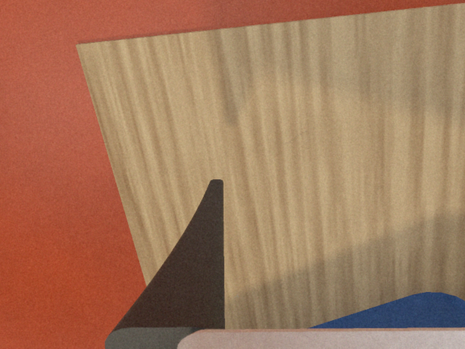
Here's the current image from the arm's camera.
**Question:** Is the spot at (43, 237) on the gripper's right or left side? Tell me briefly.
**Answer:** I'm going with left.

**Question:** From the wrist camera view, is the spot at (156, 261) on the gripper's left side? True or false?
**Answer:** True.

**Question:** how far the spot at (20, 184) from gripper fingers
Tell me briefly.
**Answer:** I'd put it at 161 millimeters.

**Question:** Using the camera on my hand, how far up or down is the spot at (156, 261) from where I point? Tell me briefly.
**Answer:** Looks like 67 millimeters down.

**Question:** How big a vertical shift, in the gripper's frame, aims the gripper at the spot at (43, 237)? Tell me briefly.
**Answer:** Approximately 67 millimeters down.

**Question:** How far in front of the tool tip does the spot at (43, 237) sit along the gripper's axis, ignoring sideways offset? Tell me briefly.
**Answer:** Around 52 millimeters to go.

